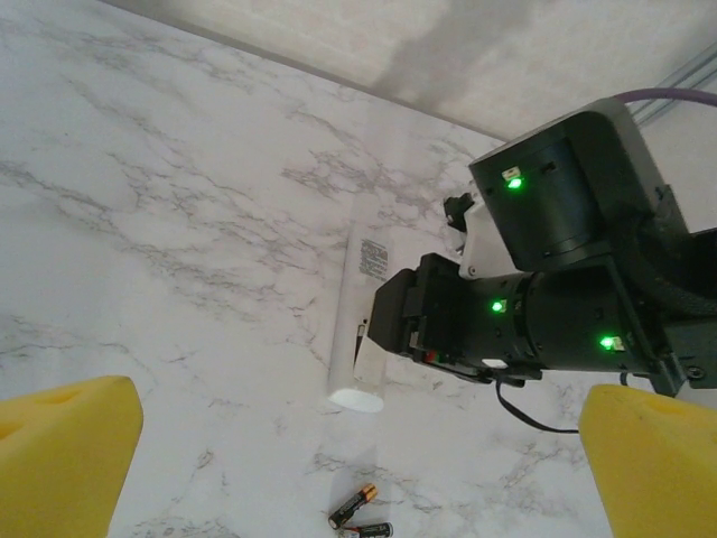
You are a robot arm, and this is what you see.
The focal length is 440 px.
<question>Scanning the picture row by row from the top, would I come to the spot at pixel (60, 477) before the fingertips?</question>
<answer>no</answer>
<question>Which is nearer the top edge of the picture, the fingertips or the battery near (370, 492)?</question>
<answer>the fingertips</answer>
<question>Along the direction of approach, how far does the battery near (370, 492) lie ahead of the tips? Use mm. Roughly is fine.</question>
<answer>about 139 mm</answer>
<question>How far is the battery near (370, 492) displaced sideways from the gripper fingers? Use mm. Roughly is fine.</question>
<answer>right 7 mm</answer>
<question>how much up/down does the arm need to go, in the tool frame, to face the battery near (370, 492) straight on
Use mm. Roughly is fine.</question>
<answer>down 244 mm</answer>
